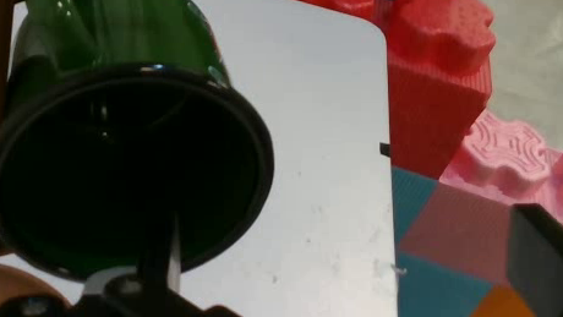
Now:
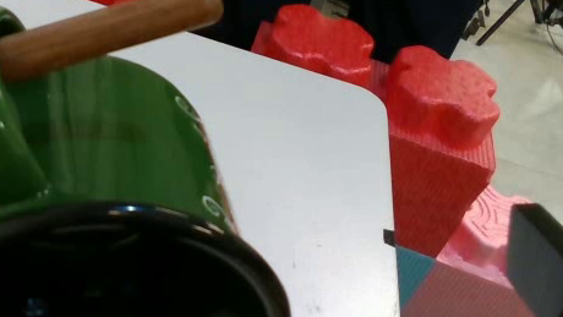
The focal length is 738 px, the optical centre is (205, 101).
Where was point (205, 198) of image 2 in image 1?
[210, 68]
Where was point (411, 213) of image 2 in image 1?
[413, 137]
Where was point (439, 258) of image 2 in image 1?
[441, 180]
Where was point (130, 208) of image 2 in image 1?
[156, 66]
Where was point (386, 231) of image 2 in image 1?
[382, 145]
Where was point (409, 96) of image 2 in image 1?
[410, 27]
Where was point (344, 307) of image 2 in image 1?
[344, 208]
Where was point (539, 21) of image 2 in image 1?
out of view
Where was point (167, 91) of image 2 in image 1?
out of view
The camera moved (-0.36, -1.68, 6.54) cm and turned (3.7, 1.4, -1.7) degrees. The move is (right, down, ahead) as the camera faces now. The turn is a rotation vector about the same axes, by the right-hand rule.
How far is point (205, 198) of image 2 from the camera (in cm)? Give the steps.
In image 1: (210, 68)
Lens distortion: small
Without the rotation = (210, 68) rotated by (-3.7, -1.4, 1.7) degrees = (192, 116)
Disparity in y = 116 − 198 = -82 px
Pixels from centre = 116 − 101 = 15 px
Depth = (focal length × move down − pixels from centre × move ahead) / disparity = (738 × (-1.68) − 15 × 6.54) / (-82) = (-1239.84 − 98.1) / (-82) = -1337.94 / (-82) = 16.3 cm
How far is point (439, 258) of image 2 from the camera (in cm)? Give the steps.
In image 1: (441, 180)
Lens distortion: small
Without the rotation = (441, 180) rotated by (-3.7, -1.4, 1.7) degrees = (420, 235)
Disparity in y = 235 − 258 = -23 px
Pixels from centre = 235 − 101 = 134 px
Depth = (focal length × move down − pixels from centre × move ahead) / disparity = (738 × (-1.68) − 134 × 6.54) / (-23) = (-1239.84 − 876.36) / (-23) = -2116.2 / (-23) = 92.0 cm
